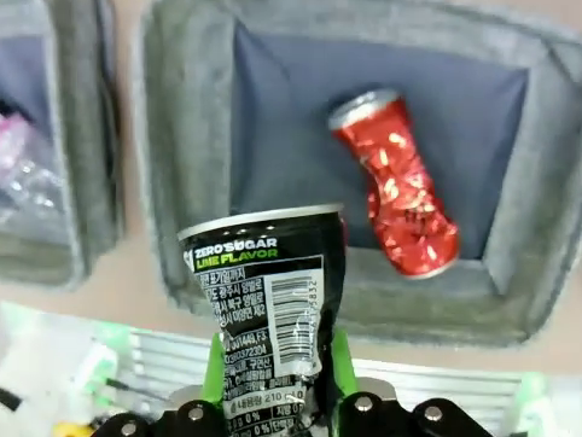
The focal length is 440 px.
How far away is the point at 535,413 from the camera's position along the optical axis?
0.557 meters

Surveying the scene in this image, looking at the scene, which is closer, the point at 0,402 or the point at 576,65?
the point at 576,65

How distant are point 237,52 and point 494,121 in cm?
18.6

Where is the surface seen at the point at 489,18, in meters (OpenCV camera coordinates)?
(0.114, -0.115, 0.218)

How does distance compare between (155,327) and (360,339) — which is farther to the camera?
(155,327)

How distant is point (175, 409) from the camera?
0.338ft

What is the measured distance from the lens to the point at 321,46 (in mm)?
281

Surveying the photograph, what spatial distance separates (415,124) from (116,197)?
0.776 ft

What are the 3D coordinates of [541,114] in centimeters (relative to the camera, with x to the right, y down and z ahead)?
(18.0, -7.7, 27.6)

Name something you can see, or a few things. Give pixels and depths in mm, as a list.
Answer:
- can (271, 310): 108 mm

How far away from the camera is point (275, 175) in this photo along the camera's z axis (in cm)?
32.4

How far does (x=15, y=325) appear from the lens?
24.20 inches

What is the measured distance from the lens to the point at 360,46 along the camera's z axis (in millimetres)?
279

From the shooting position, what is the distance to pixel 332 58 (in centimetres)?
28.4

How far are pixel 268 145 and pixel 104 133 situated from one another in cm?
12.1

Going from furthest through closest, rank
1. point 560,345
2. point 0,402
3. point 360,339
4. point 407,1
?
1. point 0,402
2. point 560,345
3. point 360,339
4. point 407,1

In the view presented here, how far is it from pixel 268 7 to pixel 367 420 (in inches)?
9.92

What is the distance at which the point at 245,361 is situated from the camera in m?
0.109
